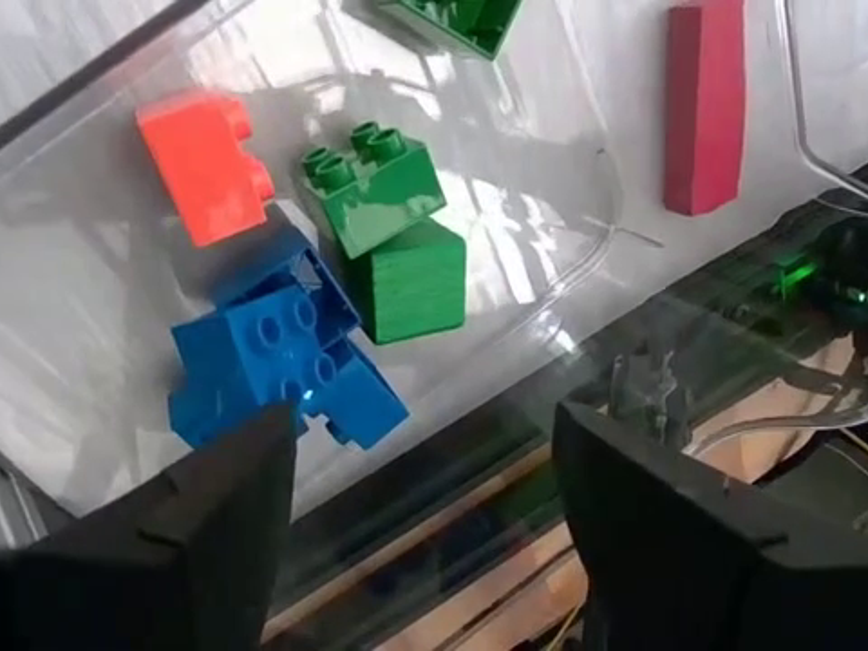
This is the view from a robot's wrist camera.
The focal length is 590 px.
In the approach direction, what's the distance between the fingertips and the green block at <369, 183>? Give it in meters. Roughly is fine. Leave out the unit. 0.07
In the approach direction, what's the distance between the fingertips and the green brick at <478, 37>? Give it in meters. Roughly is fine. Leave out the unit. 0.08
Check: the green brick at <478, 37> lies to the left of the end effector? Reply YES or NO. NO
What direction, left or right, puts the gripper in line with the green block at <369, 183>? left
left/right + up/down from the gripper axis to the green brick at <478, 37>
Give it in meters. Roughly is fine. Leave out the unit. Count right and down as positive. [0.02, -0.07]
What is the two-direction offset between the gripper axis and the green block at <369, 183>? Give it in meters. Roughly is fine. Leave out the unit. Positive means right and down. [-0.01, -0.04]
